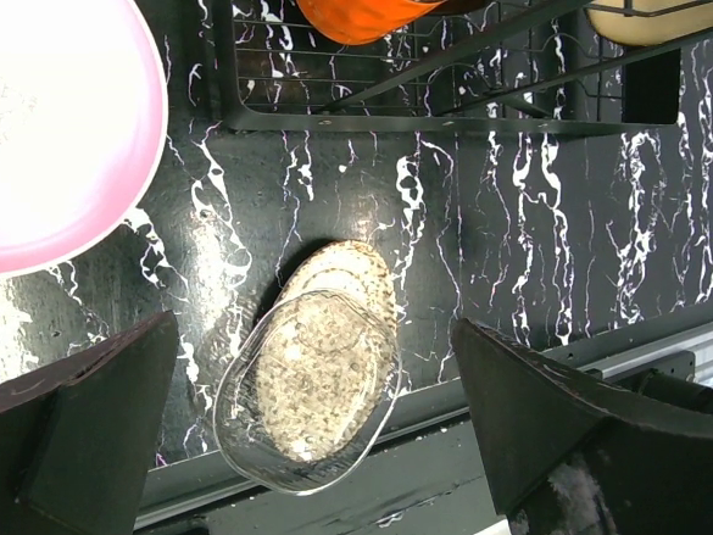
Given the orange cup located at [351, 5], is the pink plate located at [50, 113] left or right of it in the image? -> left
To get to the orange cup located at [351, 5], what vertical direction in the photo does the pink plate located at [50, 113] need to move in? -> up
